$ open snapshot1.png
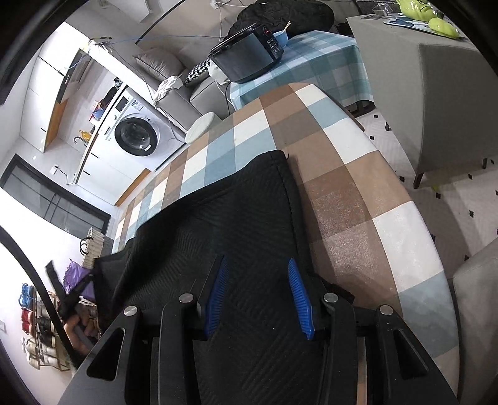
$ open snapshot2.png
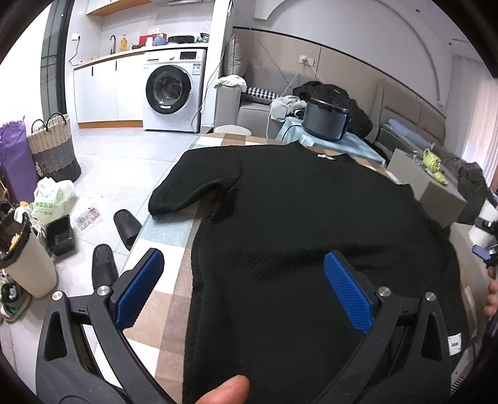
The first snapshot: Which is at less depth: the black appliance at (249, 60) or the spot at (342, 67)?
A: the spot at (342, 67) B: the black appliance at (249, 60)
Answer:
A
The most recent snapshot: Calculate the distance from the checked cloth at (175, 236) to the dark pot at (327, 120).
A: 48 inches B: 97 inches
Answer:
A
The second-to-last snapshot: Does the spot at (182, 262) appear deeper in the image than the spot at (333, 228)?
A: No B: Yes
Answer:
B
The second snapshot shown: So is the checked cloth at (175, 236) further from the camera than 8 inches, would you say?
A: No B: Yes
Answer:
B
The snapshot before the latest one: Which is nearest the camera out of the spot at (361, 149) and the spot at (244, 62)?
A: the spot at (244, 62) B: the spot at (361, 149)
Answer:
B
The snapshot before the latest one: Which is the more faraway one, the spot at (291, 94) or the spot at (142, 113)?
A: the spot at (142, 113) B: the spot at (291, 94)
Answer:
A
